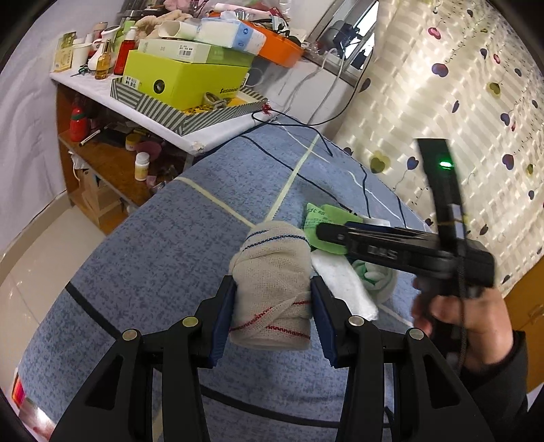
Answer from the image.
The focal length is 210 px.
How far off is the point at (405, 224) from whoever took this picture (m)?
Roughly 0.487 m.
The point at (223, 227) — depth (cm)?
Depth: 20.0 cm.
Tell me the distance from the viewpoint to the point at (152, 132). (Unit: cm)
27.6 cm from the camera.
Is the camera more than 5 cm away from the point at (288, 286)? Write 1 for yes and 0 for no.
1
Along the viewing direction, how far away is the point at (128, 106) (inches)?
Around 10.2 in.
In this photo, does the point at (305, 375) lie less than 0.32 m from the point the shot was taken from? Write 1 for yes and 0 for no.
1
